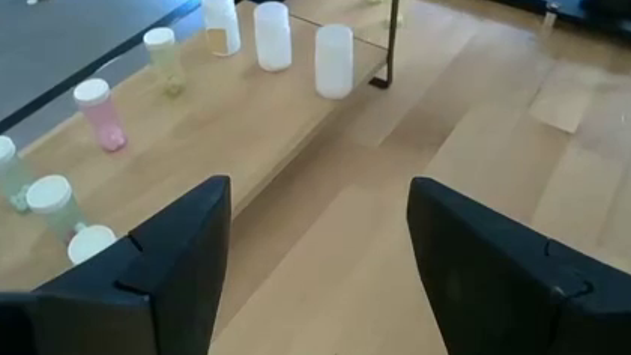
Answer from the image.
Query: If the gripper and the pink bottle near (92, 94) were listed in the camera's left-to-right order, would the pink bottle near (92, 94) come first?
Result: yes
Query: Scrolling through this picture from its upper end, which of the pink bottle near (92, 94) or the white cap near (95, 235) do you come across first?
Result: the pink bottle
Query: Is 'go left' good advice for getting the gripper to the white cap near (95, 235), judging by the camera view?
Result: yes
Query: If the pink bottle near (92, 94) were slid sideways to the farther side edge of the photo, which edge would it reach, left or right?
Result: right
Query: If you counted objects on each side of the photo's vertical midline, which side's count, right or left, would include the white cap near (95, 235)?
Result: left
